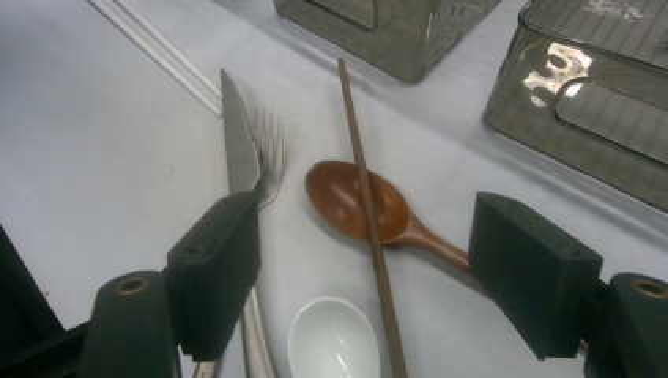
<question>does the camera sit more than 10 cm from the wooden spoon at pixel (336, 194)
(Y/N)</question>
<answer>Y</answer>
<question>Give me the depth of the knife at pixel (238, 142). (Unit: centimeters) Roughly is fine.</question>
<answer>22 cm</answer>
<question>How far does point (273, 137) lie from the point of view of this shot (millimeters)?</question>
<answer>238 mm</answer>
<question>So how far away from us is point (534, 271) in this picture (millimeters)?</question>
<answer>73 mm</answer>
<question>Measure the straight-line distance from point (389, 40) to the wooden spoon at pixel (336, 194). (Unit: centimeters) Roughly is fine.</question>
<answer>11 cm</answer>
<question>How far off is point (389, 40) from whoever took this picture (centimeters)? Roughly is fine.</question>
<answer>22 cm</answer>
